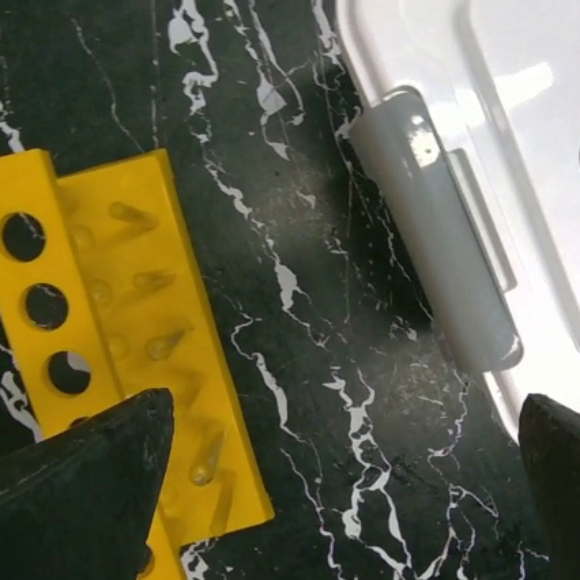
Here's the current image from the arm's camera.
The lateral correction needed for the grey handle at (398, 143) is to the right.
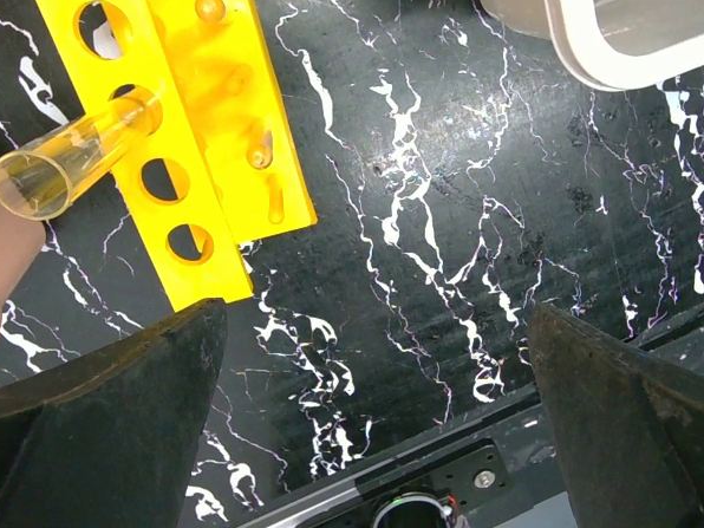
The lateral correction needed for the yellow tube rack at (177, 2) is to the left.
